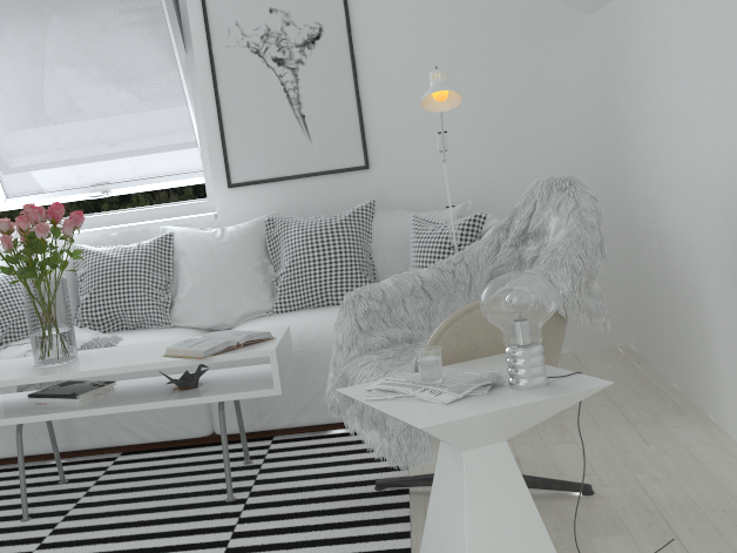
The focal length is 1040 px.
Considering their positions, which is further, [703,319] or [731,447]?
[703,319]

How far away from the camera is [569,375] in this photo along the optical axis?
8.63ft

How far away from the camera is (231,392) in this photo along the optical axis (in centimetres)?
356

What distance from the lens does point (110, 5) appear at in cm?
514

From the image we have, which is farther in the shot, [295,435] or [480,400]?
[295,435]

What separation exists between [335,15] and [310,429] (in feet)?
6.81

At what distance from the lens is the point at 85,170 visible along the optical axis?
5715 mm

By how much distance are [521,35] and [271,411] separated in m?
2.22

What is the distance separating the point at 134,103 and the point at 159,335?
156 centimetres

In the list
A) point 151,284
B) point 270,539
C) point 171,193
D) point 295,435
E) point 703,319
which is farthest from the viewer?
point 171,193

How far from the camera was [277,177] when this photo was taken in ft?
17.1

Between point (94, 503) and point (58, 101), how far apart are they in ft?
8.32

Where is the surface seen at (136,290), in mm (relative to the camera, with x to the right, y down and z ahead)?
(-1072, 66, 4751)

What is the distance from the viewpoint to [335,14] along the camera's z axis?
510cm

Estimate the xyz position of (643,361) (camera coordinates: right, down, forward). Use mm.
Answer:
(1256, 385, 4922)

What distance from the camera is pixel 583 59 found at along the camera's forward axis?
5103 millimetres

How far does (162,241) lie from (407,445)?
2277 mm

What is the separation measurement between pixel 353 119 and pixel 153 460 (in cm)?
198

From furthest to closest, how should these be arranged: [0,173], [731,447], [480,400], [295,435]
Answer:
1. [0,173]
2. [295,435]
3. [731,447]
4. [480,400]

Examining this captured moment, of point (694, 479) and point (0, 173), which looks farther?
point (0, 173)

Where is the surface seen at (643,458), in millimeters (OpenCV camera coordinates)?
(906, 600, 3563)

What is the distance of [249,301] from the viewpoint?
4683 millimetres

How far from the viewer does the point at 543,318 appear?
250cm
